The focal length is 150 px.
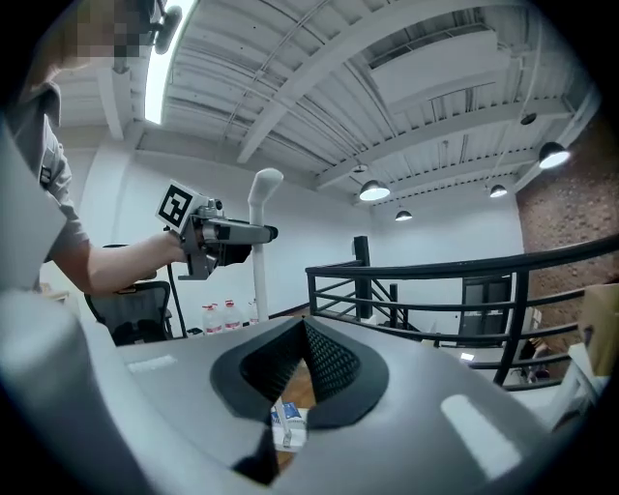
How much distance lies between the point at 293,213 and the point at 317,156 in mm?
1283

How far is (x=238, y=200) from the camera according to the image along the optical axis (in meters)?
2.208

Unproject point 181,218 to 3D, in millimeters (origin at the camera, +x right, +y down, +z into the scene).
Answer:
(-183, -38, 175)

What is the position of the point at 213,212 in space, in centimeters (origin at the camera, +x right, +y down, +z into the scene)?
(-16.0, -5.6, 22.5)

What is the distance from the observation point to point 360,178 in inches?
143.56

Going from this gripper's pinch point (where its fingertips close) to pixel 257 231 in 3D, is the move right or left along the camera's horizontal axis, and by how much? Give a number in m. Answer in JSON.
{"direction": "left", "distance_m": 0.065}

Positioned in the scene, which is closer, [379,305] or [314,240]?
[379,305]

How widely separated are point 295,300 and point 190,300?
186.5 cm

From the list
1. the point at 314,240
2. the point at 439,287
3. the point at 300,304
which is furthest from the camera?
the point at 439,287

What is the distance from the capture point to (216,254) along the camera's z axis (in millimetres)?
237

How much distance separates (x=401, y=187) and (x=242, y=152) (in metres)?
4.156

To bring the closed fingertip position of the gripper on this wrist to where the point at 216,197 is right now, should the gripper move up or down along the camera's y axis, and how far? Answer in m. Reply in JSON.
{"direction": "up", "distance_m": 0.769}

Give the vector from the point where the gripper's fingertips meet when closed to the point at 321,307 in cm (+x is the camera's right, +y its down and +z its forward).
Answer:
(15.5, 55.6, 122.9)

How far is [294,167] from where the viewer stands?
305.3 centimetres

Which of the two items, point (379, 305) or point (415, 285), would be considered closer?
point (379, 305)

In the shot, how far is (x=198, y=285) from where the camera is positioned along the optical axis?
68.15 inches

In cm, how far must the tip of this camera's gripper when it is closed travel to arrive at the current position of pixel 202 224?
19.3

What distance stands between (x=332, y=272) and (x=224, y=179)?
2.179 m

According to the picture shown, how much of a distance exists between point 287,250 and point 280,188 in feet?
4.129

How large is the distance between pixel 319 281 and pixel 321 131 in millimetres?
2986

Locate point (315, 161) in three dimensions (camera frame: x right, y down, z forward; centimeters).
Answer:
(20.6, -177.9, 289.2)

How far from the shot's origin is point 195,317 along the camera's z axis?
1.635m

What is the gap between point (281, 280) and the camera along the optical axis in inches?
104.66

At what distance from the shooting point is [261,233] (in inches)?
8.41

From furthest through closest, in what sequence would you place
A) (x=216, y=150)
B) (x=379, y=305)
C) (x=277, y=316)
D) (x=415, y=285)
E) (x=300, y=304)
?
1. (x=415, y=285)
2. (x=300, y=304)
3. (x=277, y=316)
4. (x=216, y=150)
5. (x=379, y=305)

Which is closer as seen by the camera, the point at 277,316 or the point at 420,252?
the point at 277,316

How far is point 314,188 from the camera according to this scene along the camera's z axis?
3.461 meters
